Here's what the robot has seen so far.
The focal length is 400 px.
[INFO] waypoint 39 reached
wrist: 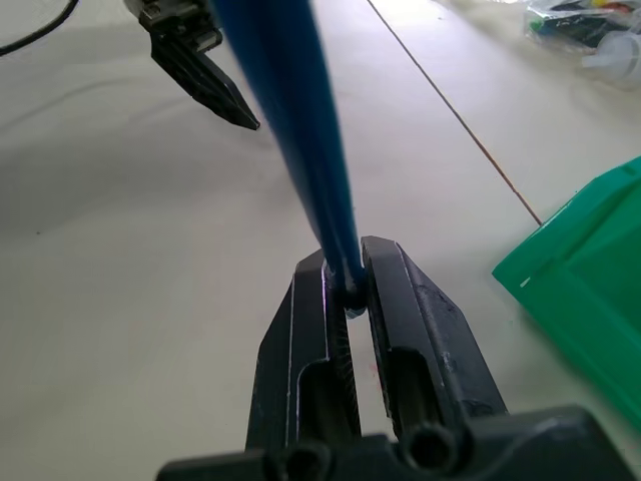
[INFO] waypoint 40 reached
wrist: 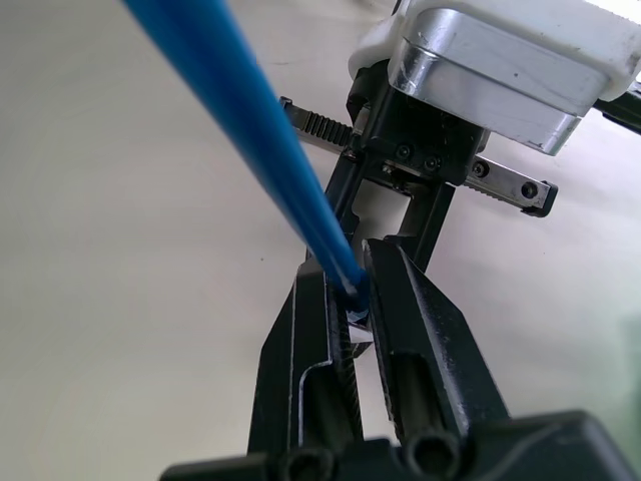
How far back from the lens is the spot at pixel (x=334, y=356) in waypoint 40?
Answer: Roughly 6.5 cm
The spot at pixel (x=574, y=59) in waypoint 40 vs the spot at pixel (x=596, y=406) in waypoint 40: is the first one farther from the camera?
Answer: No
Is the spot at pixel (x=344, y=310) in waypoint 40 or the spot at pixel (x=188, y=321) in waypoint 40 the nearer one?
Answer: The spot at pixel (x=344, y=310) in waypoint 40
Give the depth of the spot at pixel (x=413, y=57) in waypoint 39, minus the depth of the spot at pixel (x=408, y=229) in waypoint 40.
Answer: 25.0 cm
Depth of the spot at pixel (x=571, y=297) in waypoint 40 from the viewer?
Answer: Roughly 19.6 cm
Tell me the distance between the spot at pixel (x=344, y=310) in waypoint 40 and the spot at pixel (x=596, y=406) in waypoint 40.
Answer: Roughly 17.8 cm
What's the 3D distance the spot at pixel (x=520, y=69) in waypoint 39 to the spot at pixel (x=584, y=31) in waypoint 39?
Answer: Roughly 8.1 cm
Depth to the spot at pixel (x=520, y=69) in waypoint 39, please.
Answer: Roughly 38.7 cm
